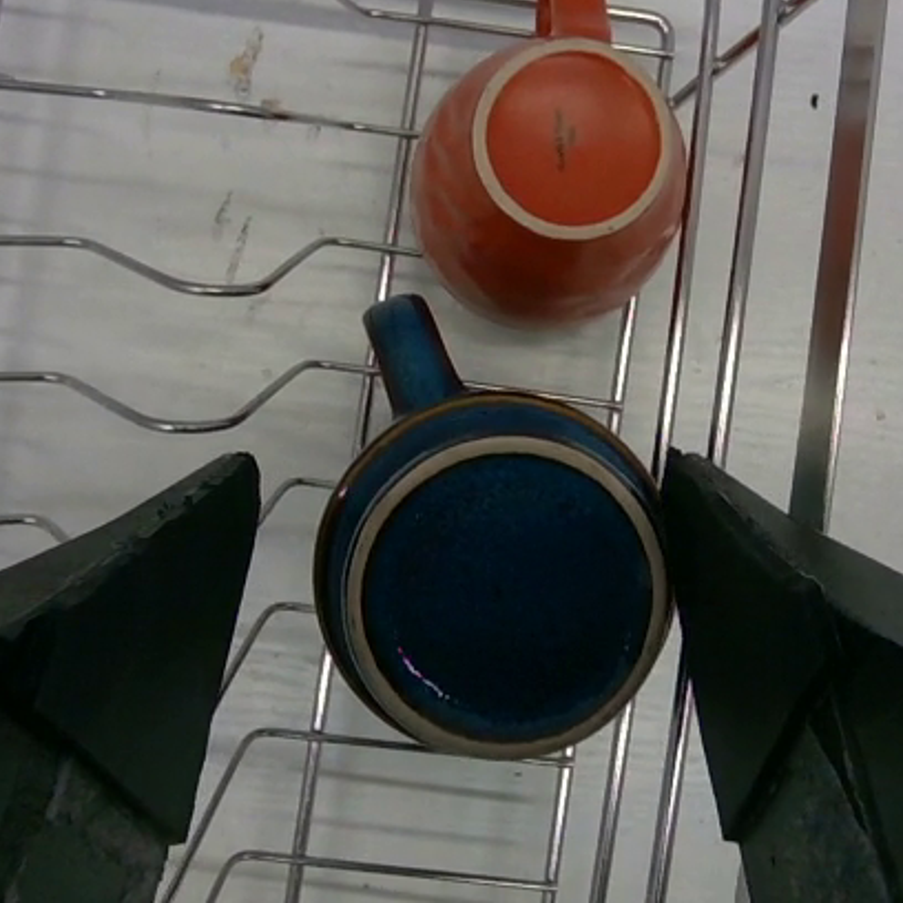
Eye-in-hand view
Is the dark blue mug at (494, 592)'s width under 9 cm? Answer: yes
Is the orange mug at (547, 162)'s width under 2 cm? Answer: no
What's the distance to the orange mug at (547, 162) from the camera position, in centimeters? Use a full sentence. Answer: The depth of the orange mug at (547, 162) is 15.9 cm.
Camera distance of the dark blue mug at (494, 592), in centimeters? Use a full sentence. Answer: The dark blue mug at (494, 592) has a depth from the camera of 13.2 cm.
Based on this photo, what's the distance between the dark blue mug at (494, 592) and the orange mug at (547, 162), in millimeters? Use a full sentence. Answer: The vector from the dark blue mug at (494, 592) to the orange mug at (547, 162) has a length of 78 mm.
